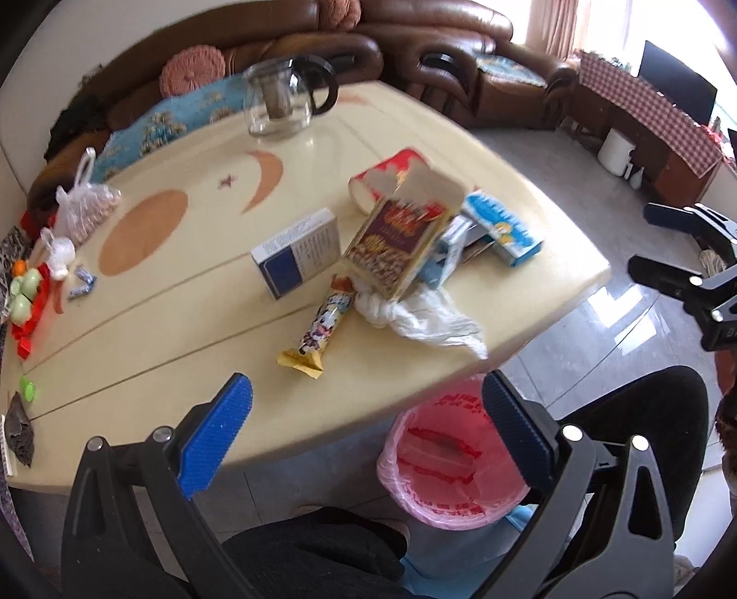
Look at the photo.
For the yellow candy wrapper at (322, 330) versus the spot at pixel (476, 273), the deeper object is the spot at pixel (476, 273).
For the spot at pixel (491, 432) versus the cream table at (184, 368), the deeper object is the spot at pixel (491, 432).
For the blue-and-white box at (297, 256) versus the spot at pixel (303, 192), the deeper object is the spot at pixel (303, 192).
